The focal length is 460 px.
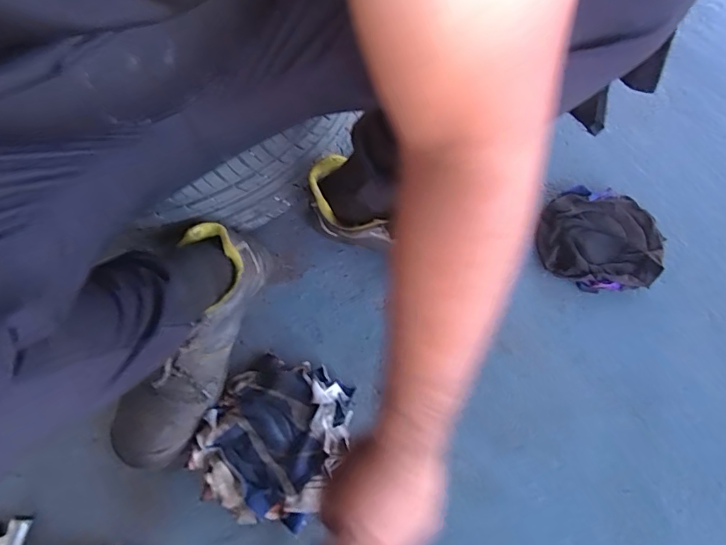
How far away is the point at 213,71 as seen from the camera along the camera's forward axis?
288 millimetres

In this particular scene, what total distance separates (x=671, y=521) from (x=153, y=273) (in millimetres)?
608

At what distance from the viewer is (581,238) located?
0.602 m

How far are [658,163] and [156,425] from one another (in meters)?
0.746

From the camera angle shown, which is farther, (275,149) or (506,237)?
(275,149)

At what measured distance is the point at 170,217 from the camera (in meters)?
0.564

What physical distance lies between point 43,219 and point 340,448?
1.274ft

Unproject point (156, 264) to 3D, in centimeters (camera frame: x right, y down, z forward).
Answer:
(-19.9, -1.0, 47.0)

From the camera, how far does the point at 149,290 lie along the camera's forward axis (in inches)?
17.56

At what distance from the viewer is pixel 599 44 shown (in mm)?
262

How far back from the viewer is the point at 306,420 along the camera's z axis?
1.906ft

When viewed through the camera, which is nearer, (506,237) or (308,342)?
(506,237)

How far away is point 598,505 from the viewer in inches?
20.31

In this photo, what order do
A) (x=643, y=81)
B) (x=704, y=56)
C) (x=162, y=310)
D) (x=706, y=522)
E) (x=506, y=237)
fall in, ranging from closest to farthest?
(x=506, y=237), (x=643, y=81), (x=162, y=310), (x=706, y=522), (x=704, y=56)

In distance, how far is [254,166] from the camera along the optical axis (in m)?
0.548

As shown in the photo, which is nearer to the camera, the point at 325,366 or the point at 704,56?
the point at 325,366

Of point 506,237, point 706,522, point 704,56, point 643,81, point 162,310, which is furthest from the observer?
point 704,56

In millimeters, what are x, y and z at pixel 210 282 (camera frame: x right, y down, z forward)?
(-165, 9, 525)

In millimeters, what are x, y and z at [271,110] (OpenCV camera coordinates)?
(-72, -129, 364)

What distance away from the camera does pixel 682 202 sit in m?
0.618

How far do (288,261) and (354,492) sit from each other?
35.8cm

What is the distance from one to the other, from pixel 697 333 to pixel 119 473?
72.9 cm

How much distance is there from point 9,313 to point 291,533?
0.398 m
